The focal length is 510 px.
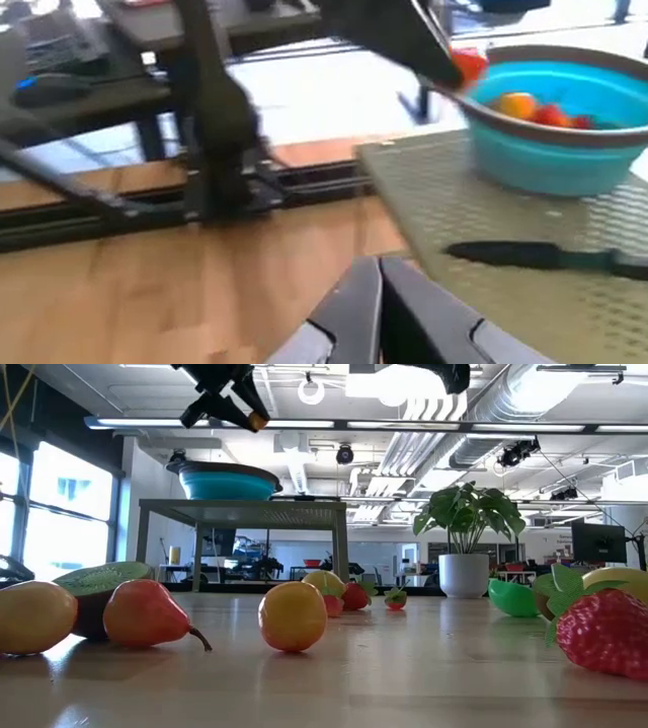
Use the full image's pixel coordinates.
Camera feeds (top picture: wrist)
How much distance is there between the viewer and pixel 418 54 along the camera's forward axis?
285 mm

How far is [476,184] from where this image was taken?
1.442ft

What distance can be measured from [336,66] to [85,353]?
10.972ft

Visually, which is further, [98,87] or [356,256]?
[98,87]

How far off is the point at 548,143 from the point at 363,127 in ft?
8.011

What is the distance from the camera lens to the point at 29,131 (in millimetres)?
785

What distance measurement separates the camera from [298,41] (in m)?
1.020

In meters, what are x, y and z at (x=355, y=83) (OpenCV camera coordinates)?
(0.210, -0.644, 3.343)

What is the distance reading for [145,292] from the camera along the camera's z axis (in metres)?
0.562

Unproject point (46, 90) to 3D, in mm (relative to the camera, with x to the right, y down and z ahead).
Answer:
(-467, -154, 861)

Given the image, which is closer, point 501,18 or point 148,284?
point 148,284

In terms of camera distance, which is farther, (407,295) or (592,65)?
(592,65)

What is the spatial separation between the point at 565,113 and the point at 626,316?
243 mm

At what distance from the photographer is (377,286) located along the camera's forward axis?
3.41 inches

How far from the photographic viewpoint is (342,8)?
276mm

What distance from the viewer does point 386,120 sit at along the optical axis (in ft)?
9.375

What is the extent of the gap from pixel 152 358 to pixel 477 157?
0.356m

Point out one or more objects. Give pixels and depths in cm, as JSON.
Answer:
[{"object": "bowl", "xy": [578, 116], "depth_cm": 48.6}]
